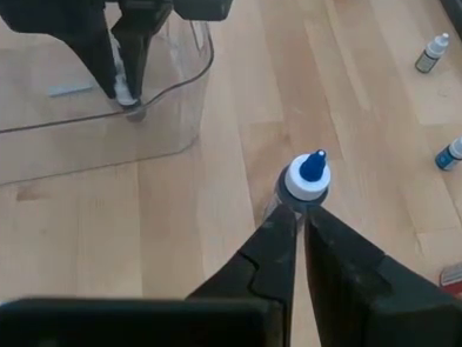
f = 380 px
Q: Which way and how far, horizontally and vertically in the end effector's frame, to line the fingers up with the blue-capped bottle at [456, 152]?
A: It's 161 millimeters right and 52 millimeters down.
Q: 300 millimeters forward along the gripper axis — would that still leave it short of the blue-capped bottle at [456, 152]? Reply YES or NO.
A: NO
